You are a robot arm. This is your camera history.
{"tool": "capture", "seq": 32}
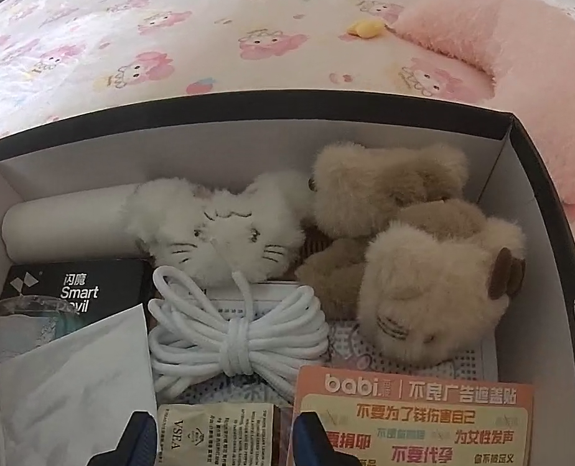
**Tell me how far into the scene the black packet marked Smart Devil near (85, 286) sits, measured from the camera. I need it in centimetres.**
I'd say 18.9 cm.

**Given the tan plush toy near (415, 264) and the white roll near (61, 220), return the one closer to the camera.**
That would be the tan plush toy.

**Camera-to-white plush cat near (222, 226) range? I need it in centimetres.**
Depth: 18.0 cm.

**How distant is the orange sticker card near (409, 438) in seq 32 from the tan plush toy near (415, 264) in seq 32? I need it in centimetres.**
6.5 cm

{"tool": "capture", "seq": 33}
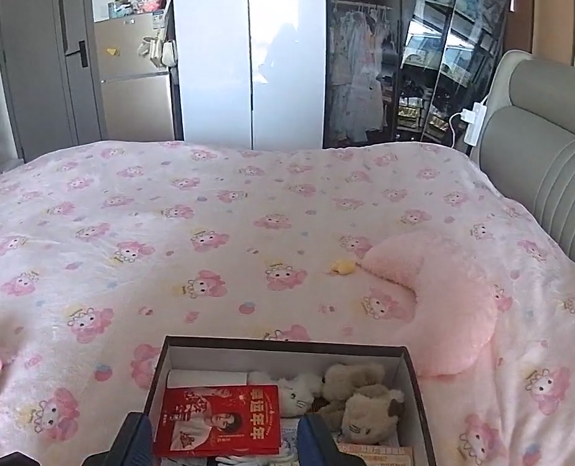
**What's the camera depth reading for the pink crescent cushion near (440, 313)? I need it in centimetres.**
About 53.3 cm from the camera.

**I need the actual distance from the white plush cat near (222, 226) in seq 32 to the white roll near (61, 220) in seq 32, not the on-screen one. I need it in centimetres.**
Approximately 10.0 cm.

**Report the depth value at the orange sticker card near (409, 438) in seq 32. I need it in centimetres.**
Close to 12.5 cm.

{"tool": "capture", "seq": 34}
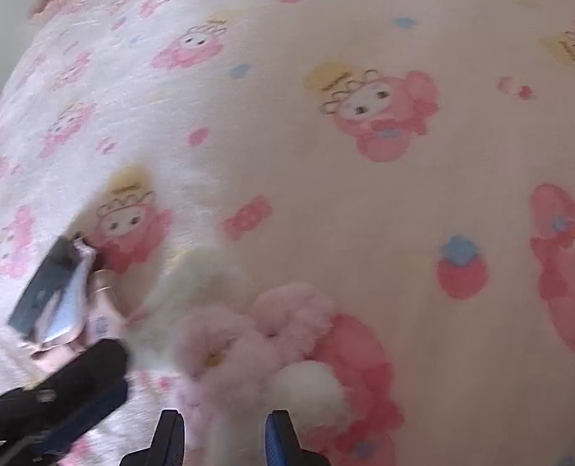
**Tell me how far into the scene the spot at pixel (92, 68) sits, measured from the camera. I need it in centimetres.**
About 43.9 cm from the camera.

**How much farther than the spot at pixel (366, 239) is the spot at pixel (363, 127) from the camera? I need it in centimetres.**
That's about 3.5 cm.

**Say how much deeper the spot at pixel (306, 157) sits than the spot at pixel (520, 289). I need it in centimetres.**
Close to 7.9 cm.

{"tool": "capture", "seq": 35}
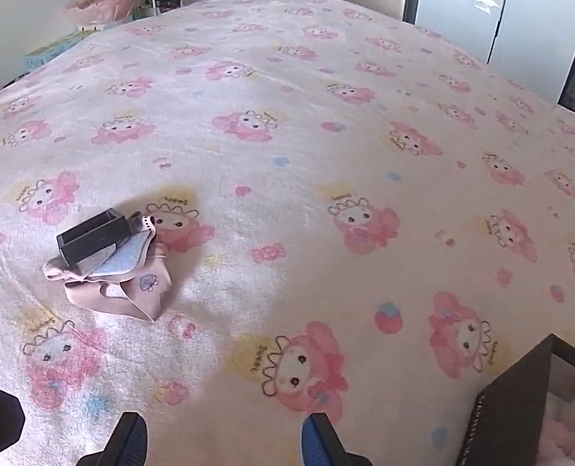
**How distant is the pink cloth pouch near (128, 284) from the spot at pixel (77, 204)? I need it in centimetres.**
Roughly 15.0 cm in a straight line.

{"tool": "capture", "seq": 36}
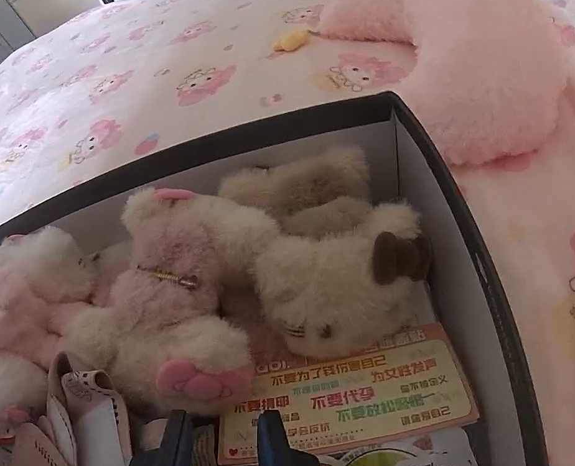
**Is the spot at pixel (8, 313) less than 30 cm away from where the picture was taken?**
yep

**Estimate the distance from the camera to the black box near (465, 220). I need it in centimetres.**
Roughly 12.9 cm from the viewpoint.

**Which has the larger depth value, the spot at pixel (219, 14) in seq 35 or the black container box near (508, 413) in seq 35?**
The spot at pixel (219, 14) in seq 35 sits farther back.

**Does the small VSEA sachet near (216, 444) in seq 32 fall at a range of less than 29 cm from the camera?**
yep

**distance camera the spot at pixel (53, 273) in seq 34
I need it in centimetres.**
It's 23.6 cm away.

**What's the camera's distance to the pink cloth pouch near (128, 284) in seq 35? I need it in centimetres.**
That's 30.7 cm.

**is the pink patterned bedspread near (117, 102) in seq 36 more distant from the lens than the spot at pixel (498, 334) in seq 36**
yep

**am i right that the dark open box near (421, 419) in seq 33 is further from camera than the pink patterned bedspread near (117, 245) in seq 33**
nope

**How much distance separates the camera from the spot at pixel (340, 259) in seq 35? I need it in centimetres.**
About 37.8 cm from the camera.

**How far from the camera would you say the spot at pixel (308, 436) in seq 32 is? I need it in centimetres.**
I'd say 9.3 cm.

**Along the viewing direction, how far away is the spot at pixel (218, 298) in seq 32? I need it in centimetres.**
18.1 cm from the camera.

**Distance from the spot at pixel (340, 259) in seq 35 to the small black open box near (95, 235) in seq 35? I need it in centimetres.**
23.4 cm

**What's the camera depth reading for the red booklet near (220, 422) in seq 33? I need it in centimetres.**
It's roughly 37.2 cm from the lens.

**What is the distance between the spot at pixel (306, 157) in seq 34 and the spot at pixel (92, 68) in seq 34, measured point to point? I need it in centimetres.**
Looks like 37.4 cm.

